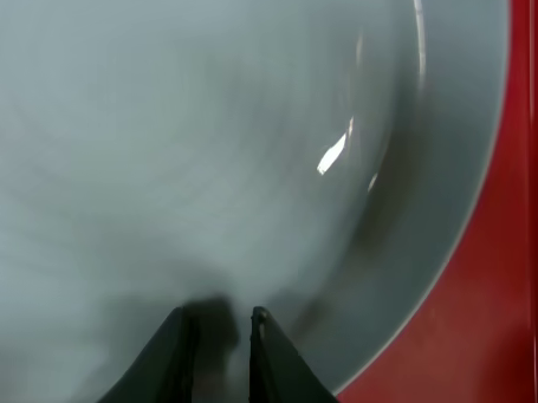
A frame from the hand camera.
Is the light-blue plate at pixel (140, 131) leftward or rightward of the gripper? left
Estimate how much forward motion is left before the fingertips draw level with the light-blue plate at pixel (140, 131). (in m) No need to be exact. 0.02
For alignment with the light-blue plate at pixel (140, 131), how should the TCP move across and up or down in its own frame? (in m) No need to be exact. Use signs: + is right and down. -0.02, -0.04
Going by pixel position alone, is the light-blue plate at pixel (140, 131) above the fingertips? yes
